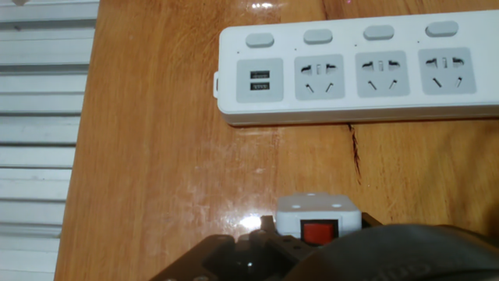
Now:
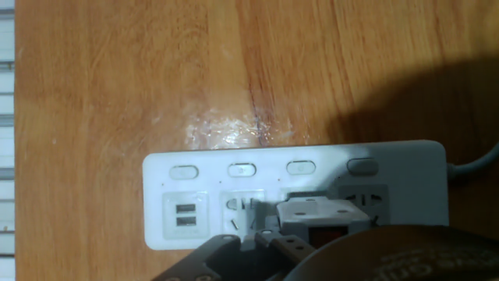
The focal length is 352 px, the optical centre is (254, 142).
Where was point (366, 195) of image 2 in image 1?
[447, 58]
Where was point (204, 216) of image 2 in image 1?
[278, 81]
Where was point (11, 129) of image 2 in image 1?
[92, 31]
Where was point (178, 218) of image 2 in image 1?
[251, 84]
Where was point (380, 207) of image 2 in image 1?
[464, 69]
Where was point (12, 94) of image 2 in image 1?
[98, 2]
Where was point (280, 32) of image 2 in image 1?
out of view
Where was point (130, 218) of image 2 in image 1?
[197, 106]
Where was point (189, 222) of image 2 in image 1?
[262, 88]
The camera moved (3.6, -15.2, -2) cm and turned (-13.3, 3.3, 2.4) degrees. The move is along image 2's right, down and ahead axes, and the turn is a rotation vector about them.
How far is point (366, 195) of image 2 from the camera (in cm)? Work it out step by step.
Same point in image 1: (447, 58)
Lens distortion: small
With the camera's turn undone = (447, 58) rotated by (13.3, -3.3, -2.4) degrees = (432, -39)
Shift in y = -39 - 195 = -234 px
Pixels from centre = -39 - 142 = -181 px
Depth = (focal length · move down - pixels from centre · move ahead) / shift = (352 · (-15.2) - (-181) · (-2)) / (-234) = (-5350.4 - 362) / (-234) = -5712.4 / (-234) = 24.4 cm
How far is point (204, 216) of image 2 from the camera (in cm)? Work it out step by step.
Same point in image 1: (278, 81)
Lens distortion: small
With the camera's turn undone = (278, 81) rotated by (13.3, -3.3, -2.4) degrees = (254, -9)
Shift in y = -9 - 216 = -225 px
Pixels from centre = -9 - 142 = -151 px
Depth = (focal length · move down - pixels from centre · move ahead) / shift = (352 · (-15.2) - (-151) · (-2)) / (-225) = (-5350.4 - 302) / (-225) = -5652.4 / (-225) = 25.1 cm
